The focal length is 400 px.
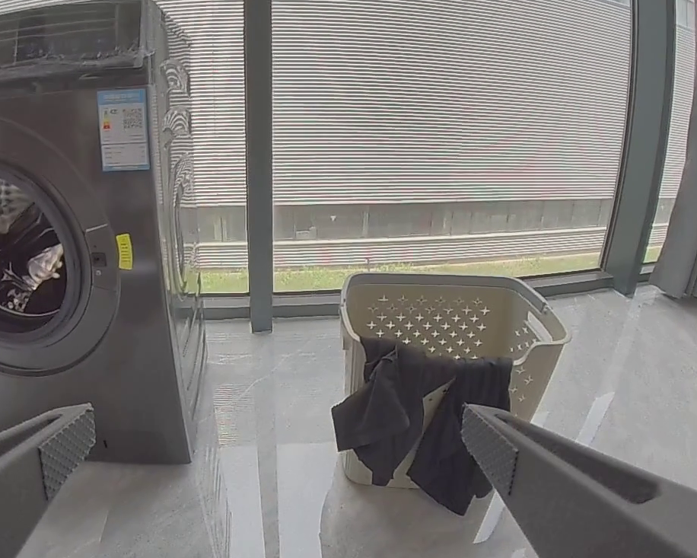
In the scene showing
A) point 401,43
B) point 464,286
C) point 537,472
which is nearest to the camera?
point 537,472

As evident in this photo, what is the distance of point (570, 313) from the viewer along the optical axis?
143.8 centimetres

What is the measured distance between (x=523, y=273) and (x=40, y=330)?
5.268 ft

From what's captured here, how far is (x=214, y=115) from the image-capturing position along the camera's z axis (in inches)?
40.75

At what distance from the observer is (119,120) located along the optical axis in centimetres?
43.2

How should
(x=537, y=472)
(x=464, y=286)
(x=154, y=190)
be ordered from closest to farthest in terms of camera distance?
(x=537, y=472), (x=154, y=190), (x=464, y=286)

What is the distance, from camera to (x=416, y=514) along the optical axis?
2.333ft

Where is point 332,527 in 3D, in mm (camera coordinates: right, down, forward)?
(-14, 449, 673)

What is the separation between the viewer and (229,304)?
4.094 ft

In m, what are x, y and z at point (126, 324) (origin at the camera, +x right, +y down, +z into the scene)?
(-0.343, 0.082, 0.564)

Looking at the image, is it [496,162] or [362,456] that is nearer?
[362,456]

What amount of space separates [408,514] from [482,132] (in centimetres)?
112.4

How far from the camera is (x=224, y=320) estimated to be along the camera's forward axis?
125.3 centimetres

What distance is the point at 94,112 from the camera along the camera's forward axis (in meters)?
0.419

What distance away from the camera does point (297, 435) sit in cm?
86.2

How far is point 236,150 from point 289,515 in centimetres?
94.7

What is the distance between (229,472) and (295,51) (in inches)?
42.41

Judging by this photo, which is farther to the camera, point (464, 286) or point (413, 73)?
point (413, 73)

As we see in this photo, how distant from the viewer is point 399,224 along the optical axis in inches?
53.50

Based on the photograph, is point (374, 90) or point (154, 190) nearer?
point (154, 190)

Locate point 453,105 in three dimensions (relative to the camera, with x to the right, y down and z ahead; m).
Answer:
(0.355, -0.542, 1.196)

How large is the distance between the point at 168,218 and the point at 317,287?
0.836 m

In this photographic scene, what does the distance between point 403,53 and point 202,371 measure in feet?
3.511
